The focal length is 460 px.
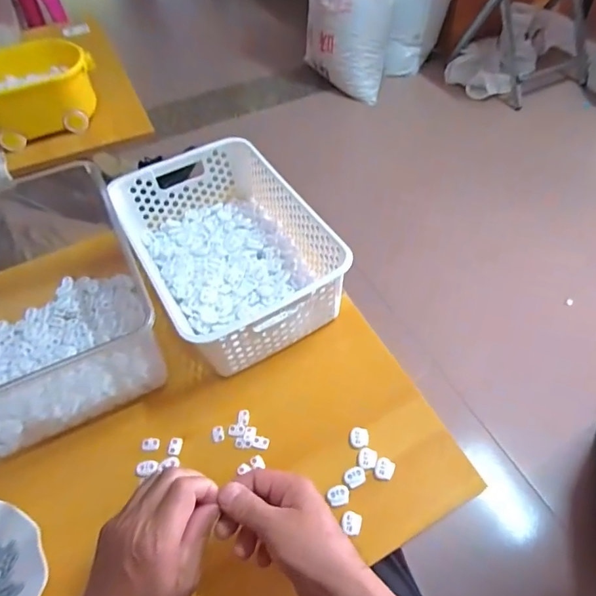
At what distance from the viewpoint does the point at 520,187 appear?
77.63 inches

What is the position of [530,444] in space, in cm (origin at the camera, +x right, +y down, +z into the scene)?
(65.7, 41.1, 121.3)

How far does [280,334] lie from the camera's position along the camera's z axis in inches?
21.41

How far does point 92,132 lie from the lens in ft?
3.14

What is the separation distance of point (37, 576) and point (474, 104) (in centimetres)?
200.0

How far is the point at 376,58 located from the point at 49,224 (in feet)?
4.55

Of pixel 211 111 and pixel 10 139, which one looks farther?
pixel 211 111

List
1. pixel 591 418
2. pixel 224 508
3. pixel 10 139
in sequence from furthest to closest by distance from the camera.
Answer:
1. pixel 591 418
2. pixel 10 139
3. pixel 224 508

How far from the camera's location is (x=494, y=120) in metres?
1.84

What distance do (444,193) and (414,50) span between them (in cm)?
59.7

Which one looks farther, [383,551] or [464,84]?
[464,84]

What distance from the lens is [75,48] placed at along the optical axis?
3.129 feet

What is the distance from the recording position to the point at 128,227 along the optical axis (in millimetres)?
683

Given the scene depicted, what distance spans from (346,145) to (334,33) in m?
0.40

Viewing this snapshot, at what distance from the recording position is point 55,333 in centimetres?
63.2

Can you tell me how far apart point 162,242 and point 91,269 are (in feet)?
0.52

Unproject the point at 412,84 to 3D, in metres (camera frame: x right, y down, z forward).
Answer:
(0.490, -0.882, 1.896)

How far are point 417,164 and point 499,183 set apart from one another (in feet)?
1.26

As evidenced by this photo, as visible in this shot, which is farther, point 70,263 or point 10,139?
point 10,139

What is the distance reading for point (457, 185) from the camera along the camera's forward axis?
192.9 cm

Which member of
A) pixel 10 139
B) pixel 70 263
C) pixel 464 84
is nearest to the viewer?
pixel 70 263

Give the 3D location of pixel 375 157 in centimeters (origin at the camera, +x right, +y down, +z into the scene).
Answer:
(33.3, -57.8, 189.0)

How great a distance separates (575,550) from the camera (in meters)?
0.96
